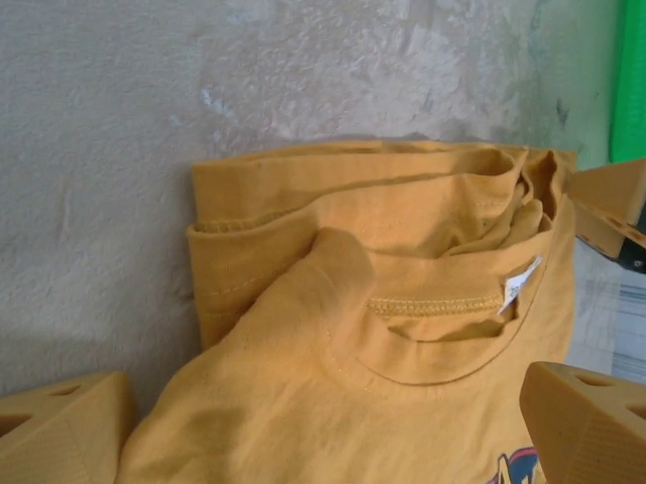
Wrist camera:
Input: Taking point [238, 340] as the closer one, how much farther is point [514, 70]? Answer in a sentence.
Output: Subtracting the depth of point [238, 340] from that of point [514, 70] gives 13.7 centimeters.
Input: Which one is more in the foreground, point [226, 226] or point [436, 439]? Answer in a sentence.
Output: Comparing point [226, 226] with point [436, 439], the nearer to the camera is point [226, 226].
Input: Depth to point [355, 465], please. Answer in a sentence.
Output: In camera coordinates, point [355, 465] has a depth of 13.4 centimeters.
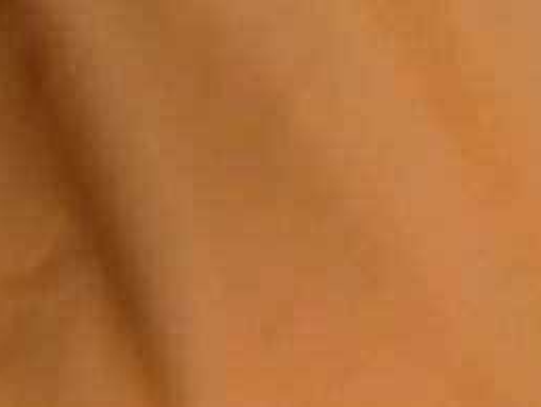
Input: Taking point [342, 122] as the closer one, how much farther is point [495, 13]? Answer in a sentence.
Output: Subtracting the depth of point [342, 122] from that of point [495, 13] gives 4.0 centimeters.
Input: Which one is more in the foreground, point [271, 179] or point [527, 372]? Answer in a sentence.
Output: Comparing point [271, 179] with point [527, 372], the nearer to the camera is point [271, 179].
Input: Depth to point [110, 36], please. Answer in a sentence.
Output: In camera coordinates, point [110, 36] has a depth of 18.3 centimeters.
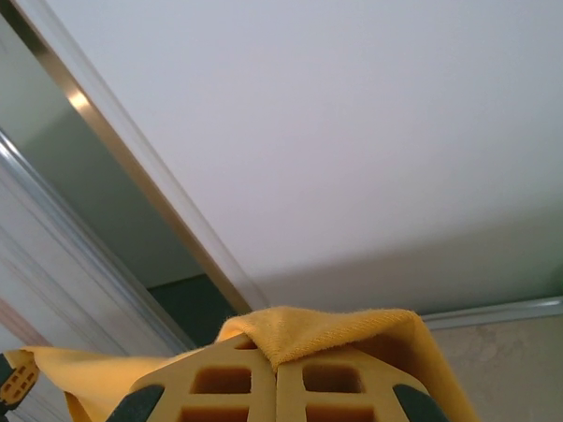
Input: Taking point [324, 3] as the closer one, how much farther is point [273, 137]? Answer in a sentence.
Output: Subtracting the depth of point [324, 3] from that of point [273, 137] gives 15.8 centimeters.
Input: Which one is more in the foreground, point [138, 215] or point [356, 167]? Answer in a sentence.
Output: Comparing point [138, 215] with point [356, 167], the nearer to the camera is point [356, 167].
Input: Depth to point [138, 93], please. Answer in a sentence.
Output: In camera coordinates, point [138, 93] has a depth of 75.3 centimeters.
